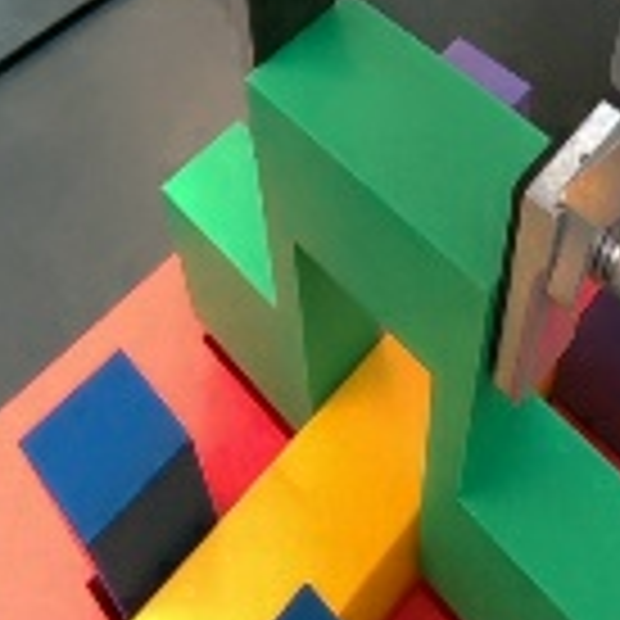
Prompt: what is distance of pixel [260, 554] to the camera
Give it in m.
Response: 0.179

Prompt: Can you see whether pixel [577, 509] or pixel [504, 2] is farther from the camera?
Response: pixel [504, 2]

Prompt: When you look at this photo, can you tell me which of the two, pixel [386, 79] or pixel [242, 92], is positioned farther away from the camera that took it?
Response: pixel [242, 92]

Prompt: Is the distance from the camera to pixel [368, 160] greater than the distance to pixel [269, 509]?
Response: no

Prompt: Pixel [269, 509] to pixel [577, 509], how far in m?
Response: 0.078

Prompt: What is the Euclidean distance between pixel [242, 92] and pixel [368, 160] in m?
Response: 0.284

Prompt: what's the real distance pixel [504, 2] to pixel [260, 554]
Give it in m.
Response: 0.262

